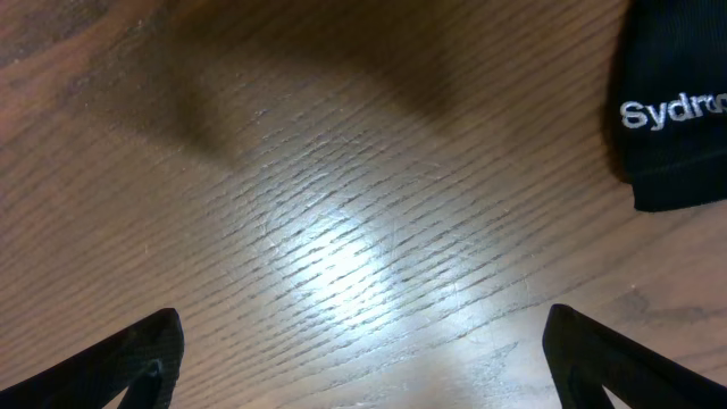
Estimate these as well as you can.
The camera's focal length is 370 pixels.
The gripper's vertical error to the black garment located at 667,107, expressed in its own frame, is 50mm up.
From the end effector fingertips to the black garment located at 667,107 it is 123mm.
